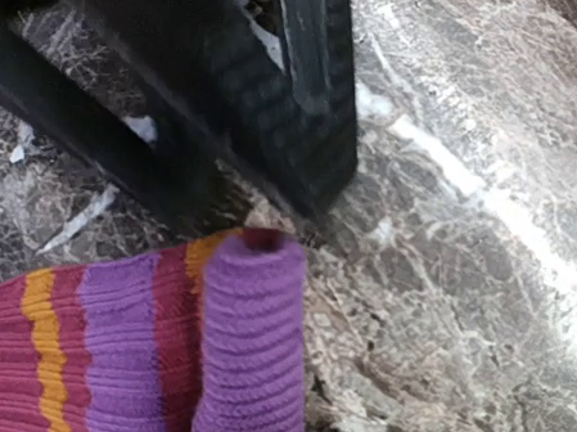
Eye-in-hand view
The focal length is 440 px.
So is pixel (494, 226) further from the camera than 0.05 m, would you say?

yes

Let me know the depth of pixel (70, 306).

9.9 cm

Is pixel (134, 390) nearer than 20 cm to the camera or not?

yes

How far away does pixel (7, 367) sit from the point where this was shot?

10.4 cm

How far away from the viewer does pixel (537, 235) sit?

9.2 cm

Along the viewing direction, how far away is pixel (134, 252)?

10.7 cm

